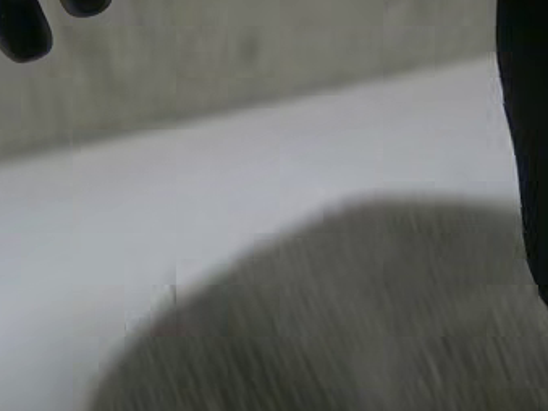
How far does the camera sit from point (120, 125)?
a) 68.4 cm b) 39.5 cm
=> a)
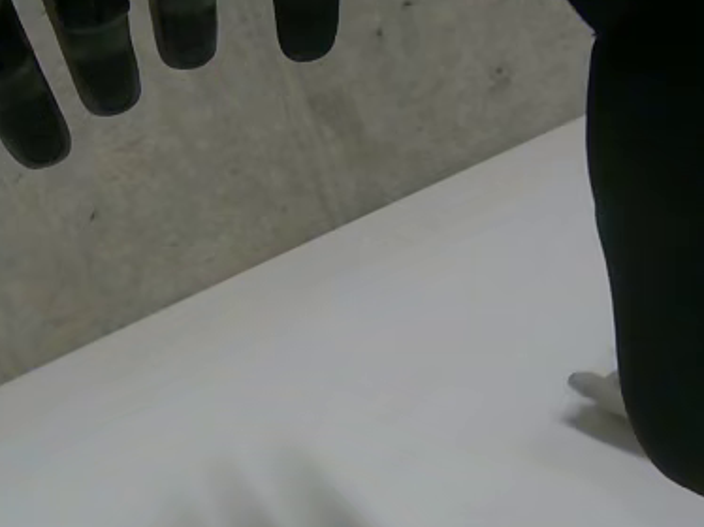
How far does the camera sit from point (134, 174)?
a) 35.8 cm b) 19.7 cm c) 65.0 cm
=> c)
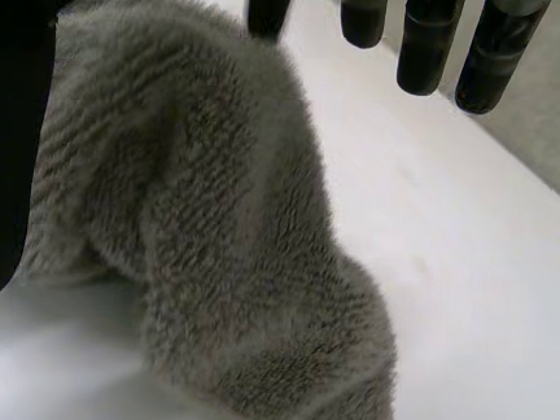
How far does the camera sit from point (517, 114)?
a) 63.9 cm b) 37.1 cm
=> a)
